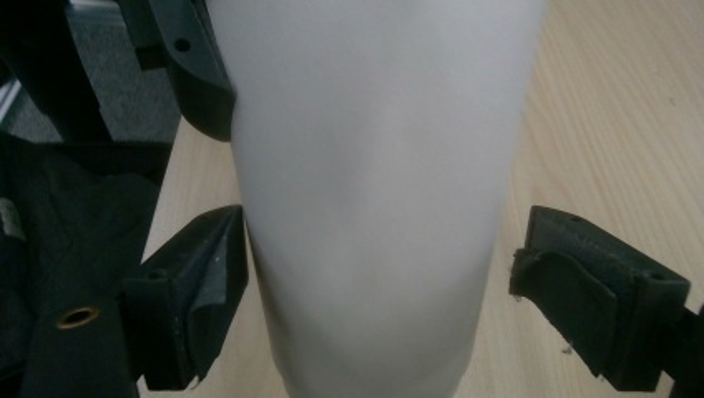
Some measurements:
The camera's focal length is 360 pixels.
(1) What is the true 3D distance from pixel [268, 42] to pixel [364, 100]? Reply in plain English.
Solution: Best guess: 2.3 cm.
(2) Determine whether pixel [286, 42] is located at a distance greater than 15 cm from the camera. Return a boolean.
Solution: false
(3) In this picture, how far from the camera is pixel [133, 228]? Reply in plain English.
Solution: Pixel [133, 228] sits about 27.6 cm away.
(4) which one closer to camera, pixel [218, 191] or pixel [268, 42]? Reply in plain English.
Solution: Pixel [268, 42].
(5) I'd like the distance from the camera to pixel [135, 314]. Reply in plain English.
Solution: Roughly 6.3 cm from the viewpoint.
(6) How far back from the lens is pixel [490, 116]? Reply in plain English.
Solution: I'd estimate 8.1 cm.
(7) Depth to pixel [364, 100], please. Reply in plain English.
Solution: 7.4 cm.
